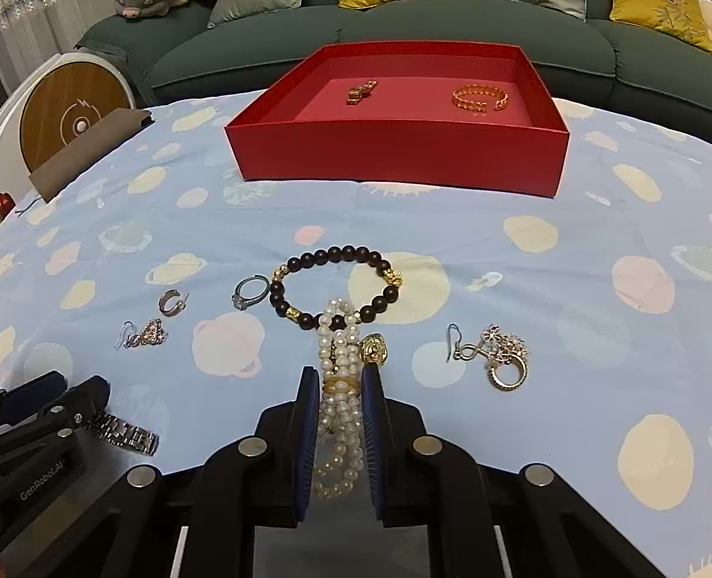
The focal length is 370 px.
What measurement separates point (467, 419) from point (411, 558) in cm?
6.1

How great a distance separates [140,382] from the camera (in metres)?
0.168

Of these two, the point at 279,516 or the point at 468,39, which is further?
the point at 468,39

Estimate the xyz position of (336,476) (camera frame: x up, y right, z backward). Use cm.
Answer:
(-6.1, -0.6, -10.8)

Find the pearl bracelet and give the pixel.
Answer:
[338,418]

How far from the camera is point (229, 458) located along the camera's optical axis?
7.1cm

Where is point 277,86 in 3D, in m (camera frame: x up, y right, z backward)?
(0.185, -0.070, -0.294)

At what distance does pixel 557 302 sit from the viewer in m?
0.168

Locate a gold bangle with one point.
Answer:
(480, 100)

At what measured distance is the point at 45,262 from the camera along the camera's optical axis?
0.258 metres

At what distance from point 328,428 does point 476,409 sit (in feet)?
0.210

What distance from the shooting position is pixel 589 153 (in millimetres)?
247

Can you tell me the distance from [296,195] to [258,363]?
13.2cm

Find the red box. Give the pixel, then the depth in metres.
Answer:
(397, 155), 0.225 metres

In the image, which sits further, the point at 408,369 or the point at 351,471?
the point at 408,369

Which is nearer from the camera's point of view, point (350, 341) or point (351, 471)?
point (351, 471)

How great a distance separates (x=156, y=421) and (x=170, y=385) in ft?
0.068

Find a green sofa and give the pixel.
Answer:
[457, 31]

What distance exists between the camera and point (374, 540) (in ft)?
0.372

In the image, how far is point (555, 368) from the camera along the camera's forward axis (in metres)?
0.146

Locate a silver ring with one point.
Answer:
[251, 292]

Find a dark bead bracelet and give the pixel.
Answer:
(336, 281)

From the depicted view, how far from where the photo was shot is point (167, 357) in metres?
0.177
